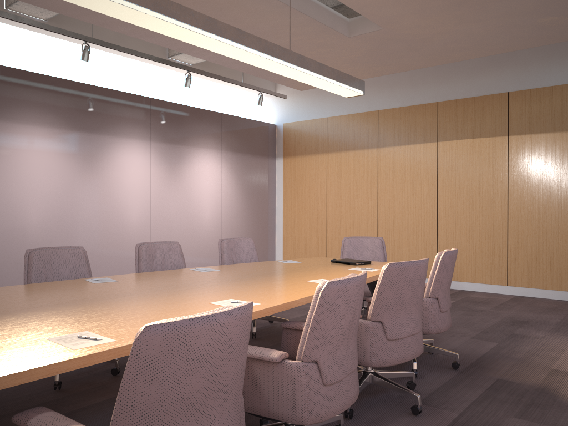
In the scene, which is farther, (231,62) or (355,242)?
(231,62)

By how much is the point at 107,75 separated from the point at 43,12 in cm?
144

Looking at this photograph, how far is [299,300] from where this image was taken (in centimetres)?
280

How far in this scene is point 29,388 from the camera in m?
3.45

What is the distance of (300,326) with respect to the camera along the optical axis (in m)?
2.72

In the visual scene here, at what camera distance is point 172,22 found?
3016 millimetres

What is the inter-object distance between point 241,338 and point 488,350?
11.6ft

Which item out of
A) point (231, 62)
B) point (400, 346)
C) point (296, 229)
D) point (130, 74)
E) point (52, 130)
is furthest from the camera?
point (296, 229)

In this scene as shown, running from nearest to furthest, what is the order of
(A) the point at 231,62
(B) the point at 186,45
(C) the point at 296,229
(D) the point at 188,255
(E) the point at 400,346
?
(E) the point at 400,346
(B) the point at 186,45
(A) the point at 231,62
(D) the point at 188,255
(C) the point at 296,229

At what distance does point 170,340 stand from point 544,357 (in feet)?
12.9

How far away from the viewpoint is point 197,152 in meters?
8.56

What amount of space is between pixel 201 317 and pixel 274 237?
8.80m

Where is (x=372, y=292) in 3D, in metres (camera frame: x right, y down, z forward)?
(0.83, 0.74, 4.59)

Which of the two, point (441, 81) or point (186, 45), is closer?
point (186, 45)

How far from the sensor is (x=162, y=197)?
7974mm

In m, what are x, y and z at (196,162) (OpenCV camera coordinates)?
(-1.52, -0.87, 8.53)

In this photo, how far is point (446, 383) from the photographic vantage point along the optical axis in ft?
11.8

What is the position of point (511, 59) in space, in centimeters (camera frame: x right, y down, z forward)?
(340, -229, 736)

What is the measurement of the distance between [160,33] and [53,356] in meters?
2.22

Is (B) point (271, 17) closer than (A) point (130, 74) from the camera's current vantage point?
Yes

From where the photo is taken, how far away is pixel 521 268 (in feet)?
23.9

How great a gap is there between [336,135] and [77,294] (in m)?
6.99

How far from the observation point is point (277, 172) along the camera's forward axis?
10.2 metres
